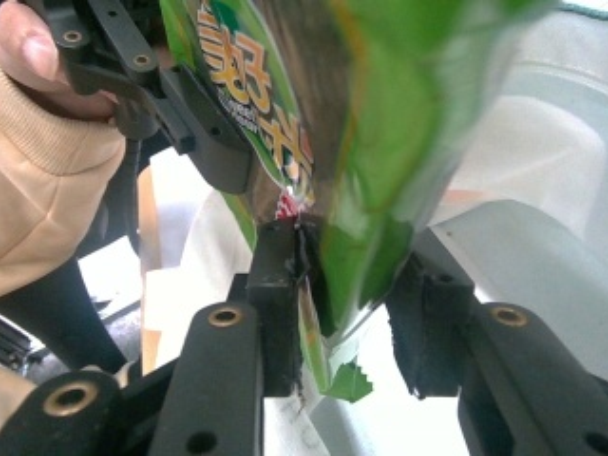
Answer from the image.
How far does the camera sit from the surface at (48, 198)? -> The surface at (48, 198) sits about 249 mm away.
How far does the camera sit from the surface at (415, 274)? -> The surface at (415, 274) sits about 78 mm away.
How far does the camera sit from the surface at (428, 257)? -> The surface at (428, 257) sits about 81 mm away.
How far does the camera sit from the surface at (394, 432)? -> The surface at (394, 432) sits about 182 mm away.
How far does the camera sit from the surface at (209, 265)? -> The surface at (209, 265) sits about 206 mm away.
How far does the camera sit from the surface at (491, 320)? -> The surface at (491, 320) sits about 69 mm away.
